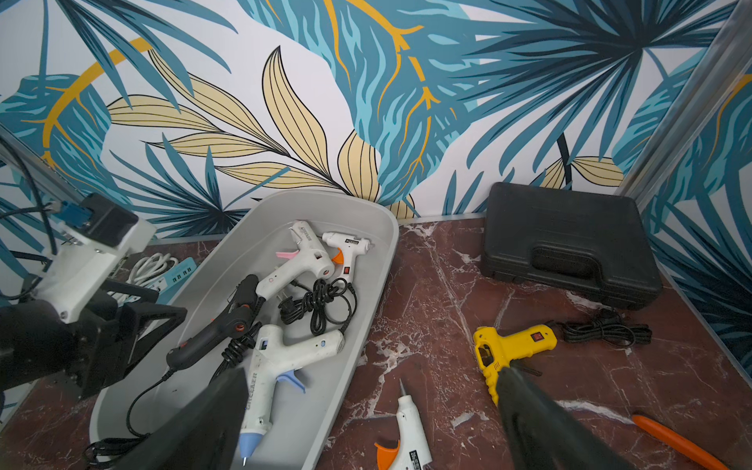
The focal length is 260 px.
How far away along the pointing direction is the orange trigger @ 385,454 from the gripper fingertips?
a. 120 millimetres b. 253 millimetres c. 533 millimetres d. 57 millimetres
a
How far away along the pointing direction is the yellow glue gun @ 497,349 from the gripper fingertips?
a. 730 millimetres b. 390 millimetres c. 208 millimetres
c
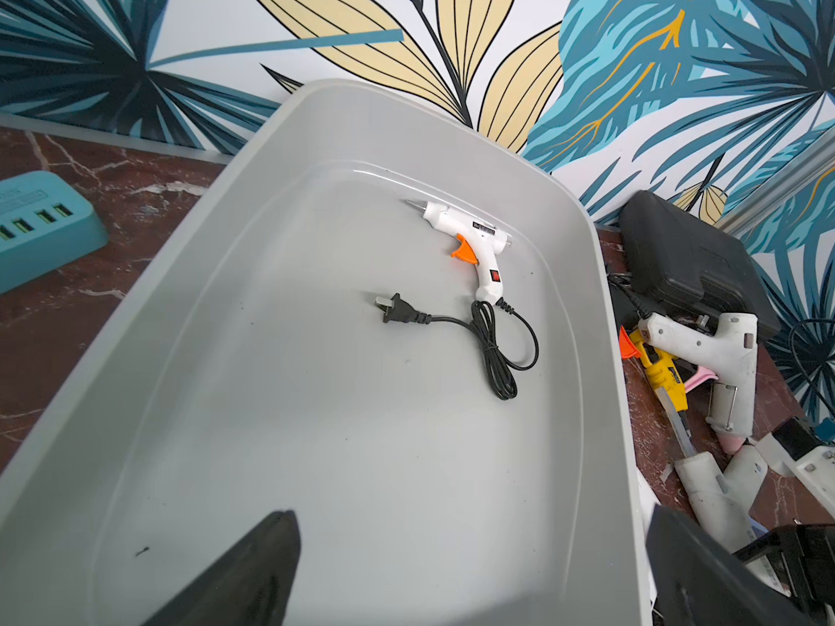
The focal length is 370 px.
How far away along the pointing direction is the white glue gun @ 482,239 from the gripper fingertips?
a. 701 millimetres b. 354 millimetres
b
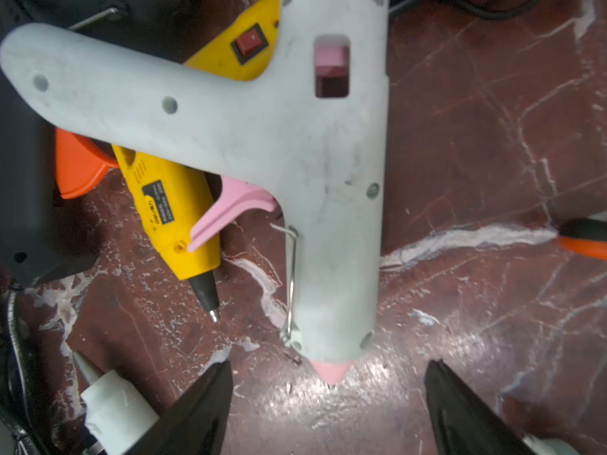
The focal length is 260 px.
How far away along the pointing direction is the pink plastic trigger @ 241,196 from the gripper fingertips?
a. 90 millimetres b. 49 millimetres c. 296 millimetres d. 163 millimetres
b
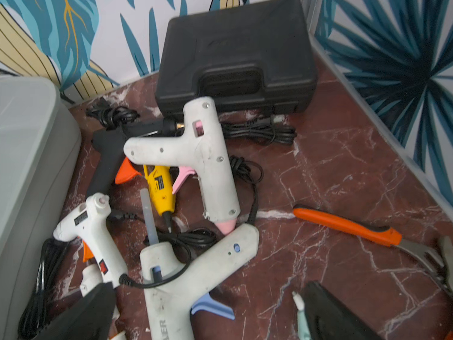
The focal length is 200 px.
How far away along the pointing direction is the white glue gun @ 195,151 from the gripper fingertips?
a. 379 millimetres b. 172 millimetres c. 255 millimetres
b
